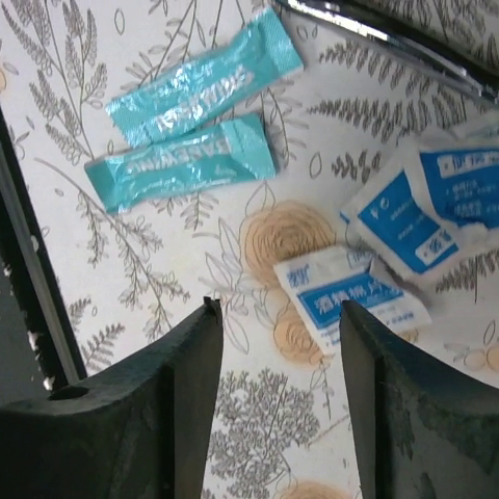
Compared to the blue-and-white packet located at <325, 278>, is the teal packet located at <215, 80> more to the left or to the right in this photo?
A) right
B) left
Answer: B
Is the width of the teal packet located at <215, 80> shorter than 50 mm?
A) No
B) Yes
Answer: B
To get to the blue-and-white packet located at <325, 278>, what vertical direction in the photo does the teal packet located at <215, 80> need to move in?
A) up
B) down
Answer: B
